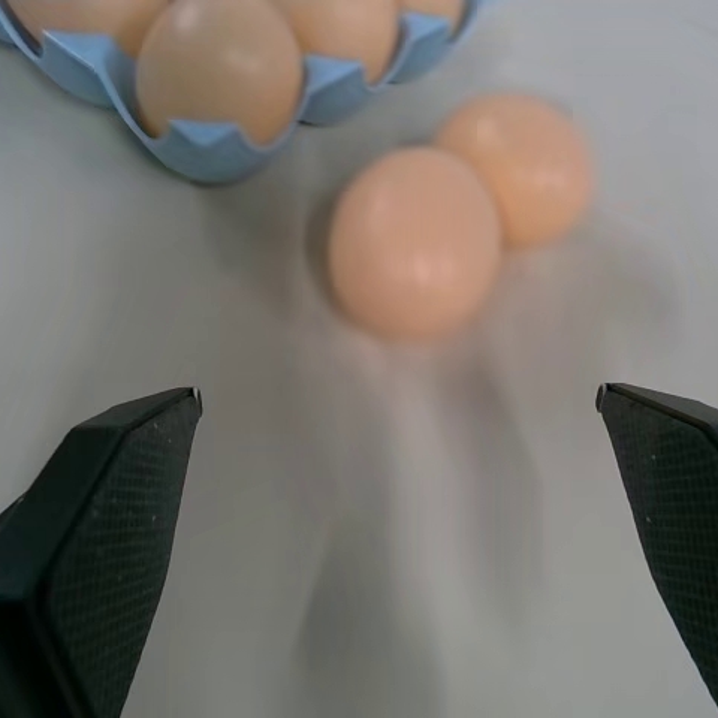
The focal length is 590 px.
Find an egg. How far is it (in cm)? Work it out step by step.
Pixel: (525, 150)
Endpoints: (479, 98), (571, 227)
Size in the image = sqrt((571 - 479)**2 + (227 - 98)**2) = 158 px
Actual size ~ 4.4 cm
Distance = focal length * actual size / size in the image = 590 * 4.4 / 158 = 16.4 cm
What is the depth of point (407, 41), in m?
0.180
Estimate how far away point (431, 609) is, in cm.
12.8
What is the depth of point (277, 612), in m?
0.123
